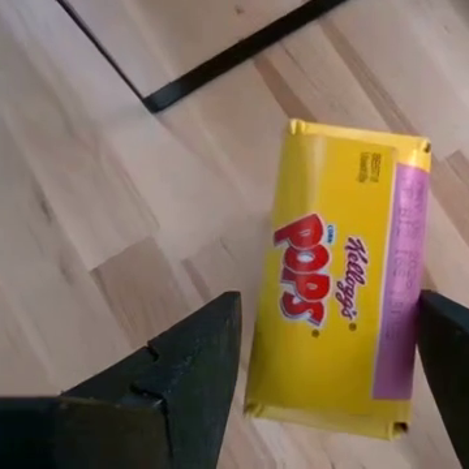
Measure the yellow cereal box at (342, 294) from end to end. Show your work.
Actual span ≈ 7.0 cm
Endpoints: (324, 428), (365, 131)
Apparent span = √((365 - 324)² + (428 - 131)²) = 300 px
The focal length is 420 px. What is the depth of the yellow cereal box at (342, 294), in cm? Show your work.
Depth = focal length × actual span / apparent span = 420 × 7.0 / 300 = 9.8 cm
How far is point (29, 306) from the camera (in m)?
0.22
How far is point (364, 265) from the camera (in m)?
0.10
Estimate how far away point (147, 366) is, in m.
0.07
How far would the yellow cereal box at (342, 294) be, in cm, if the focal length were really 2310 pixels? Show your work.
Depth = focal length × actual span / apparent span = 2310 × 7.0 / 300 = 53.9 cm
